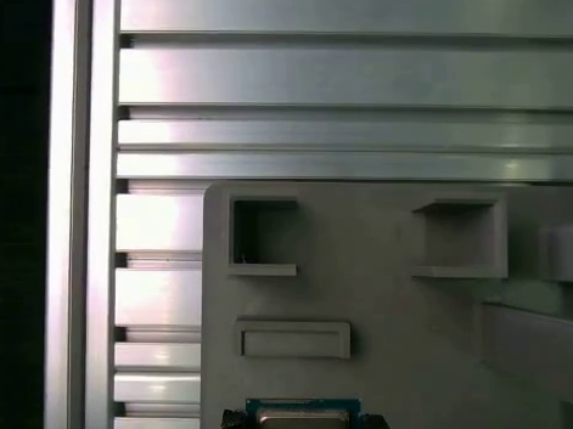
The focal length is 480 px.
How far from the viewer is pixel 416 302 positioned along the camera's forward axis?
9.81 inches

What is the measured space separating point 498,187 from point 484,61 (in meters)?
0.071

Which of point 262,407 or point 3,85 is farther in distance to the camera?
point 3,85

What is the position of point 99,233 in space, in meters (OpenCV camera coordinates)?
(-0.101, 0.011, 0.257)

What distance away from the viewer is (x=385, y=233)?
0.253m

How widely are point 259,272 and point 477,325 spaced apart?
120 mm

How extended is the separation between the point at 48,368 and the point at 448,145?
0.246 meters

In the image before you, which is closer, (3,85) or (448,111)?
(448,111)

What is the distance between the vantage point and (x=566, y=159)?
266mm

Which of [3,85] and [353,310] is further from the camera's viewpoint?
[3,85]

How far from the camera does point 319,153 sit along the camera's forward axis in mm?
264

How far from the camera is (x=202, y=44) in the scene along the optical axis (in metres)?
0.270

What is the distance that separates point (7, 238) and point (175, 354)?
1032mm

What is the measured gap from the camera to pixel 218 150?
10.41 inches

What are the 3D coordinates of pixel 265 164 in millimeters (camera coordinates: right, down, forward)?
(-11, -27, 263)

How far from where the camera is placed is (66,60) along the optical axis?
0.263 m

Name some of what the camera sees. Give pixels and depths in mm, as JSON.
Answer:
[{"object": "grey fixture plate", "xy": [399, 309], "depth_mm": 248}, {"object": "shallow rectangular pocket", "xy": [293, 337], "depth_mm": 238}]

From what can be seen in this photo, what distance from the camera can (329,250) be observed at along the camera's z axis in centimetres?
25.1
